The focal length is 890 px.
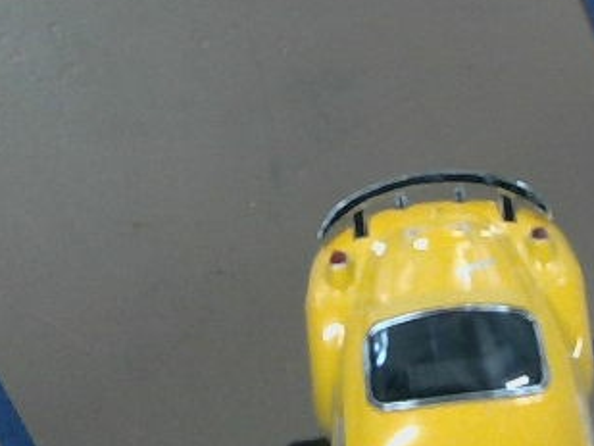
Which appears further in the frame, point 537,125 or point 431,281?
point 537,125

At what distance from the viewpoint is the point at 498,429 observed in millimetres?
141

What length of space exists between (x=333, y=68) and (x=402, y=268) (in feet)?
0.488

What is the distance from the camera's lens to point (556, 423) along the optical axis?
0.139 m

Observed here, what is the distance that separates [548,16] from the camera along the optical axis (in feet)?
0.967

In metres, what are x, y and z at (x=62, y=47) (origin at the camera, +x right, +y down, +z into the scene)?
(-0.076, -0.058, 0.300)

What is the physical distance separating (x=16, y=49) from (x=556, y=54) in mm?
180

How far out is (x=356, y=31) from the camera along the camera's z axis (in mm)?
297

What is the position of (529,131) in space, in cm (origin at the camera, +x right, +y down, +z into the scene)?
(7.9, -3.1, 29.7)

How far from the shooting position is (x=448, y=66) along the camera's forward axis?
0.297 metres

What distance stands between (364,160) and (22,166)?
112mm

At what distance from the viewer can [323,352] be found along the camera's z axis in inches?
6.76

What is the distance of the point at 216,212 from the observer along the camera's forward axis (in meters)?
0.301

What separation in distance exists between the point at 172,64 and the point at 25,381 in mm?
114

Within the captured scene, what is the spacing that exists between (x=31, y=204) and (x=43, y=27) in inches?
2.29

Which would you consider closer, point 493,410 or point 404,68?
point 493,410

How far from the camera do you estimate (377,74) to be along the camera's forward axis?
29.7cm

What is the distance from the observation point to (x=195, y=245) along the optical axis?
0.991 ft

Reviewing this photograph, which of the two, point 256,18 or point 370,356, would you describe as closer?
point 370,356

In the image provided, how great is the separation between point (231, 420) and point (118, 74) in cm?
12.1

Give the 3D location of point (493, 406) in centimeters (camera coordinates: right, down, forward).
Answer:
(3.1, 2.9, 14.2)
